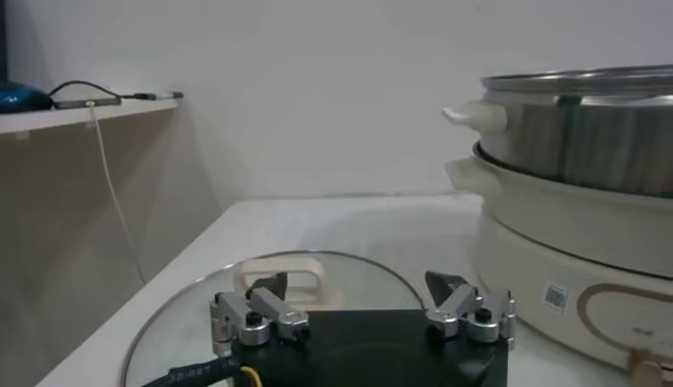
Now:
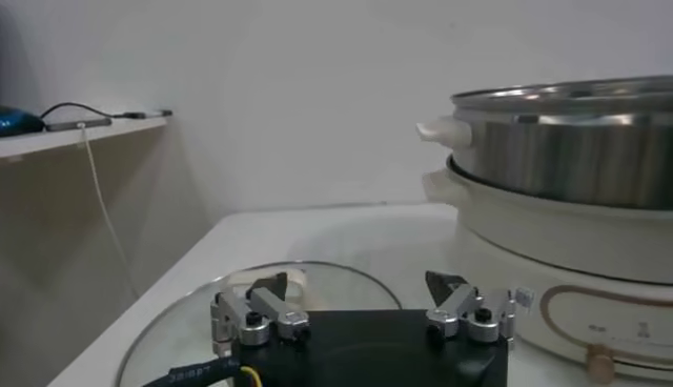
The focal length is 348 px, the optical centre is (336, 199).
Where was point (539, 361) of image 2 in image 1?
[572, 363]
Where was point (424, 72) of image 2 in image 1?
[445, 56]
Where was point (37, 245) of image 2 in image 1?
[46, 227]
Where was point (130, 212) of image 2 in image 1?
[139, 196]
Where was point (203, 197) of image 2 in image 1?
[213, 182]
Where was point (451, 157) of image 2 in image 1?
[478, 144]
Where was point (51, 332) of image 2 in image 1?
[59, 314]
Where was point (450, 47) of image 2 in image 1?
[474, 31]
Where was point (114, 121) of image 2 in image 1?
[123, 101]
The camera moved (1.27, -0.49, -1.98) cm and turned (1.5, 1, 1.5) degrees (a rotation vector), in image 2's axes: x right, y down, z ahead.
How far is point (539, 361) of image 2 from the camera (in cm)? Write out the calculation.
In image 1: (572, 363)
Lens distortion: small
Corrected for the turn = (572, 363) rotated by (-1.5, -1, -1.5) degrees = (570, 366)
Parallax in x = 570 - 539 = 31 px
Pixels from centre = 570 - 336 = 234 px
Depth = (focal length * move right - pixels from centre * move ahead) / parallax = (348 * 1.27 - 234 * (-1.98)) / 31 = (441.96 - (-463.32)) / 31 = 905.28 / 31 = 29.2 cm
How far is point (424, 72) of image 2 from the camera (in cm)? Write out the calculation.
In image 1: (445, 56)
Lens distortion: small
Corrected for the turn = (445, 56) rotated by (-1.5, -1, -1.5) degrees = (434, 65)
Parallax in x = 434 - 424 = 10 px
Pixels from centre = 434 - 336 = 98 px
Depth = (focal length * move right - pixels from centre * move ahead) / parallax = (348 * 1.27 - 98 * (-1.98)) / 10 = (441.96 - (-194.04)) / 10 = 636 / 10 = 63.6 cm
